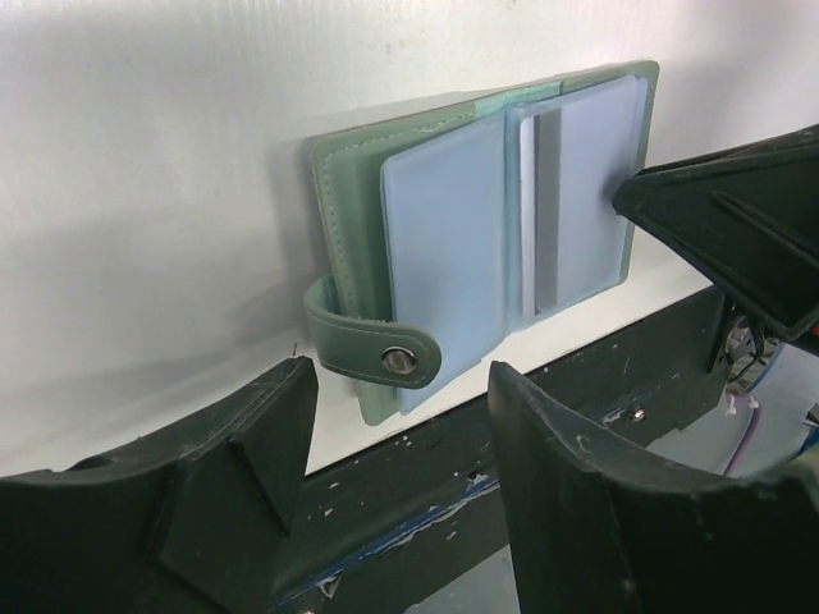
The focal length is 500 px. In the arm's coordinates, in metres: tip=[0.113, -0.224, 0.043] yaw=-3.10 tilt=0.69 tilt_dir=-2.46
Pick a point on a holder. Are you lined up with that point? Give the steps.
Holder: pixel (401, 377)
Where the gripper would land if lowered straight down: (348, 319)
Offset right in the picture: about -0.010 m, after correcting for the viewing angle (in raw pixels, the point is right of the landing spot)
Offset up in the picture: about 0.009 m, after correcting for the viewing angle (in raw pixels, the point is below the landing spot)
Picture right, in the arm's axes = (cos(yaw), sin(yaw)) = (cos(-3.10), sin(-3.10)) = (-0.999, -0.042)
Picture up, in the arm's axes = (-sin(yaw), cos(yaw)) = (0.042, -0.999)
Move = offset right * picture right + offset up * picture up = -0.010 * (-0.999, -0.042) + 0.009 * (0.042, -0.999) = (0.010, -0.009) m
Target = tip + move = (0.113, -0.224) + (0.010, -0.009) = (0.123, -0.233) m
Length of the move = sqrt(0.010^2 + (-0.009)^2) = 0.013 m
Lined up (within 0.02 m)? 0.013 < 0.02, so yes
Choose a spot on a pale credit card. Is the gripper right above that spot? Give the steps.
Pale credit card: pixel (582, 192)
Where the gripper would land if lowered straight down: (348, 319)
Offset right in the picture: about 0.100 m
Offset up in the picture: about 0.032 m
Picture right, in the arm's axes = (cos(yaw), sin(yaw)) = (cos(-3.10), sin(-3.10)) = (-0.999, -0.042)
Picture up, in the arm's axes = (-sin(yaw), cos(yaw)) = (0.042, -0.999)
Move = offset right * picture right + offset up * picture up = 0.100 * (-0.999, -0.042) + 0.032 * (0.042, -0.999) = (-0.099, -0.036) m
Target = tip + move = (0.113, -0.224) + (-0.099, -0.036) = (0.014, -0.260) m
Length of the move = sqrt((-0.099)^2 + (-0.036)^2) = 0.105 m
Lined up (within 0.02 m)? 0.105 >= 0.02, so no
